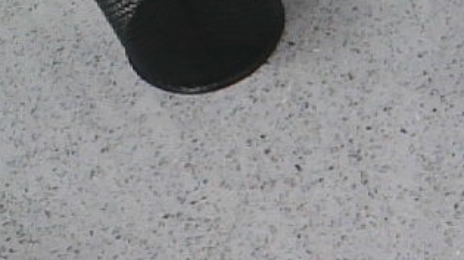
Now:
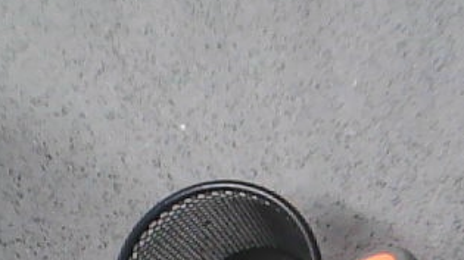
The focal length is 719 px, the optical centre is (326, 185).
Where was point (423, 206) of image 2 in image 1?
out of view
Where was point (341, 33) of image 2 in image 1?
out of view
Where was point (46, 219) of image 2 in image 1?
out of view
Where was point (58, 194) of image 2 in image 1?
out of view
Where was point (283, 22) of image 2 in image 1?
out of view
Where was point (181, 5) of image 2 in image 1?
out of view
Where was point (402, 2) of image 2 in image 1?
out of view
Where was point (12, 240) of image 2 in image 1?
out of view
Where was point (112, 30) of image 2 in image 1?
out of view
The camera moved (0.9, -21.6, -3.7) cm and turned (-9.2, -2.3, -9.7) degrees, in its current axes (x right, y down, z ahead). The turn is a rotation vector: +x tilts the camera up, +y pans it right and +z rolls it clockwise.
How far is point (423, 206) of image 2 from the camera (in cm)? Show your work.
In image 1: out of view, so can't triangulate
Estimated depth: about 39.9 cm
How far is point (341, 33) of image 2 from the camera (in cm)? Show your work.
In image 1: out of view, so can't triangulate
Estimated depth: about 44.5 cm
